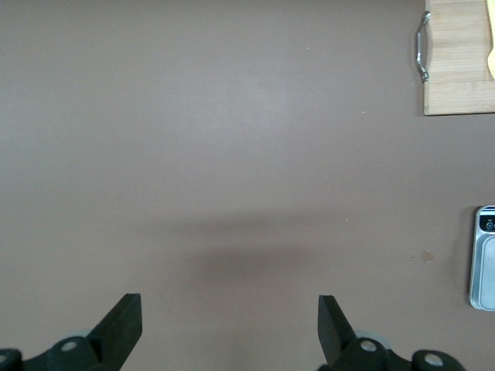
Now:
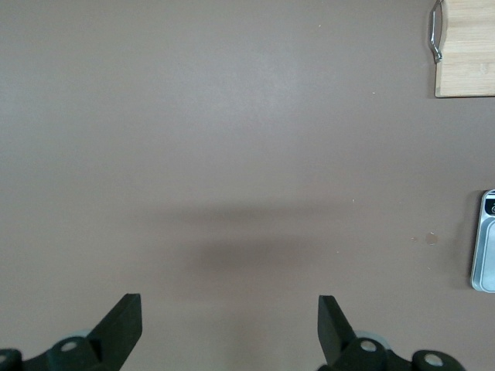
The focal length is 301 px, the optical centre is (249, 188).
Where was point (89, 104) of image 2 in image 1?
[81, 129]
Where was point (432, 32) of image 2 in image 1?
[418, 52]
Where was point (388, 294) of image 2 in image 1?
[386, 314]
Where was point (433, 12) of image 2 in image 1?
[418, 34]
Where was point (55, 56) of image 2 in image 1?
[47, 83]
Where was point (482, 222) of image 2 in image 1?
[477, 238]
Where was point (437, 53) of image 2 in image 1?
[424, 73]
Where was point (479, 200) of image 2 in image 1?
[474, 217]
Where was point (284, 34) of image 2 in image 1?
[272, 57]
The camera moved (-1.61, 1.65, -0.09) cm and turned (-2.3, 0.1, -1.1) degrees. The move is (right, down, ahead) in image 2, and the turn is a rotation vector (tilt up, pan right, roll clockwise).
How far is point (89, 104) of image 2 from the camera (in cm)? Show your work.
Match in image 1: (81, 129)
Lens distortion: small
Corrected for the turn = (81, 129) rotated by (2.3, -0.1, 1.1) degrees = (80, 113)
Parallax in x = 80 - 89 = -9 px, too small to triangulate
Estimated depth ≈ 54.5 cm
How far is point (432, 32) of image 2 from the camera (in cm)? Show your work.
Match in image 1: (418, 52)
Lens distortion: small
Corrected for the turn = (418, 52) rotated by (2.3, -0.1, 1.1) degrees = (423, 41)
Parallax in x = 423 - 432 = -9 px, too small to triangulate
Estimated depth ≈ 52.4 cm
